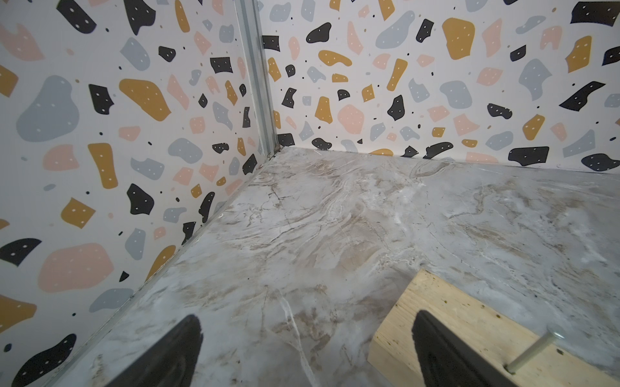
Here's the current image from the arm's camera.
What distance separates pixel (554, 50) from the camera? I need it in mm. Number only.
326
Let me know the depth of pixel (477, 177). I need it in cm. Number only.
36.6
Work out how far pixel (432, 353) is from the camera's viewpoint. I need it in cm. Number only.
8.0
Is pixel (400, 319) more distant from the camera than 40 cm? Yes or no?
No
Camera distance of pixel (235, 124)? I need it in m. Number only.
0.453
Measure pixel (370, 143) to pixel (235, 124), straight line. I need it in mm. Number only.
296
